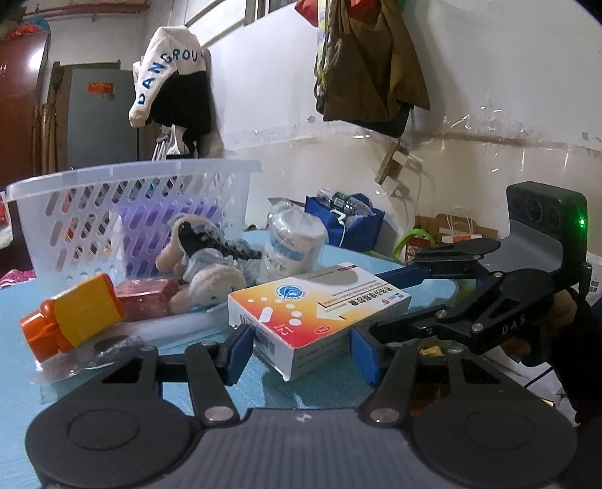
Quick one: depth of the surface at (491, 131)?
0.569 m
From this vantage point, how far off is the surface at (259, 149)?
1.150 m
Tell me the distance from the camera to the surface at (321, 79).
0.581 m
Does the surface at (470, 127) fall at a range of less than 0.3 m from the camera? (yes/no)
No
What's the camera depth reading for the surface at (308, 51)?
0.851 m
Farther one, the surface at (76, 192) or the surface at (281, 354)?
The surface at (76, 192)
